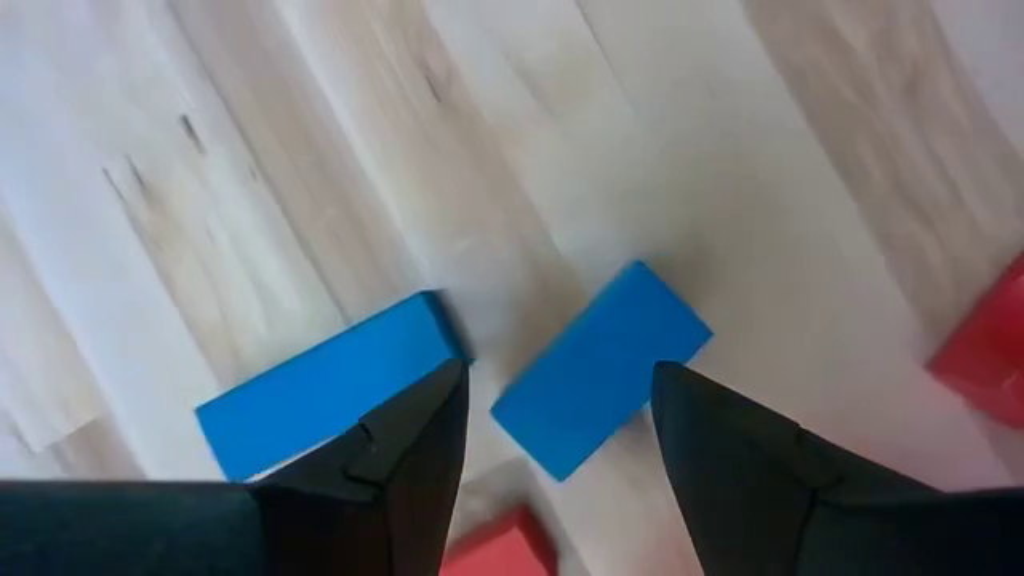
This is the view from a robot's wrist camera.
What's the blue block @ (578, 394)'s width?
~2.9 cm

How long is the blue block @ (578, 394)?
~5.9 cm

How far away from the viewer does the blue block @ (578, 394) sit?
~14.2 cm

